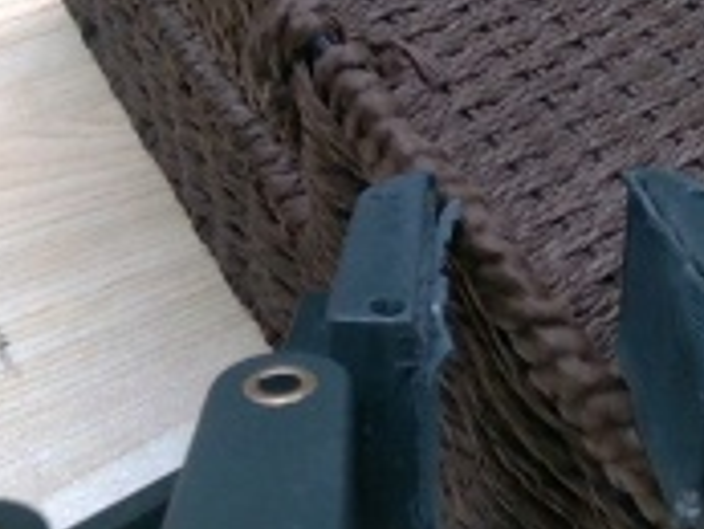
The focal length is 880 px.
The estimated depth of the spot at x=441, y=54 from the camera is 27 centimeters.
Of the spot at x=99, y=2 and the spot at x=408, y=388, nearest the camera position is the spot at x=408, y=388.
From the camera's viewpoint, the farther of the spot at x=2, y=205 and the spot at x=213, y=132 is the spot at x=2, y=205.
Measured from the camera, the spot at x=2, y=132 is 27 centimeters away.
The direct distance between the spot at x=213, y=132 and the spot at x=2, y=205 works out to 9 centimeters.
